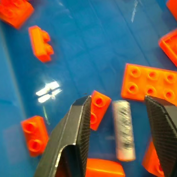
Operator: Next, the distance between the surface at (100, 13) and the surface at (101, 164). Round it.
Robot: 6 inches
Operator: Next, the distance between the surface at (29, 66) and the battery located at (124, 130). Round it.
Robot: 5 inches
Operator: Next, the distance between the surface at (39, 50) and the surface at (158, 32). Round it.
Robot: 5 inches
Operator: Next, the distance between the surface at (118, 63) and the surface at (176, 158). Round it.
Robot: 4 inches
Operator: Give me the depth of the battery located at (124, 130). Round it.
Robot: 5 inches
